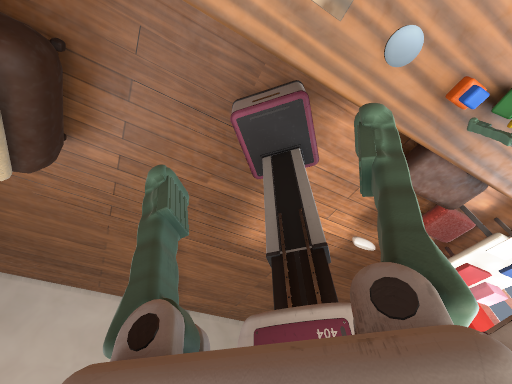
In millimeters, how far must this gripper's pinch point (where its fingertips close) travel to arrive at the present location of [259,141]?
1097

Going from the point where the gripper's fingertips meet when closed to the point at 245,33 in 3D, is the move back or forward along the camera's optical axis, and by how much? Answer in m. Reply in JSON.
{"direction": "forward", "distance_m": 0.305}

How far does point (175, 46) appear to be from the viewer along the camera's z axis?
1.138m

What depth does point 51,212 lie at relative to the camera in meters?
1.881

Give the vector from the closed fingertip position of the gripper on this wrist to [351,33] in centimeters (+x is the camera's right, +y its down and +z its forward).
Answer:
(17.7, -27.9, 30.5)

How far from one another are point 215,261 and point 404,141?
189.1 centimetres

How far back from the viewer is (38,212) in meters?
1.880

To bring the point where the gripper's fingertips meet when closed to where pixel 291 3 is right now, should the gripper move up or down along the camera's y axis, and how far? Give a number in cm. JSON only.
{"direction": "up", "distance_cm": 31.2}

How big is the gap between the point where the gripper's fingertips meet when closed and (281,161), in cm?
105.1

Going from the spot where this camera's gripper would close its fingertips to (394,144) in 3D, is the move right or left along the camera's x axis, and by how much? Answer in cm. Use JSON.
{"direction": "right", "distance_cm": 5.2}

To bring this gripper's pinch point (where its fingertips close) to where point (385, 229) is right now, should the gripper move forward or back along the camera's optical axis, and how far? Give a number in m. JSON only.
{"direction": "back", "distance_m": 0.066}

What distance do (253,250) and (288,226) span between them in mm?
1443

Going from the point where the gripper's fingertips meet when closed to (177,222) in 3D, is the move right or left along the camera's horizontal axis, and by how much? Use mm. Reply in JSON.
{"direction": "left", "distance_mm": 41}

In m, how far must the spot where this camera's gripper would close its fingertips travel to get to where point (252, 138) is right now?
1.089

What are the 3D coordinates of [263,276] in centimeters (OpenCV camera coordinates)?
(8.1, 91.3, 252.2)

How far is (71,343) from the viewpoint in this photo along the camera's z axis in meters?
2.336

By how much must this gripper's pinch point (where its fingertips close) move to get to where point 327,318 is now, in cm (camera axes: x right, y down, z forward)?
(13.0, 25.4, 29.9)

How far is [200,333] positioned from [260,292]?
9.551ft

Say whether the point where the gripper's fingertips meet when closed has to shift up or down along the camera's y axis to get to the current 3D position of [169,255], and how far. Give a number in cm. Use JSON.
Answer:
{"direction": "down", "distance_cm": 4.7}

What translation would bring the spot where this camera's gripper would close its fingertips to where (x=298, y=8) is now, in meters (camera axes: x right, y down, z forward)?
(0.073, -0.307, 0.281)
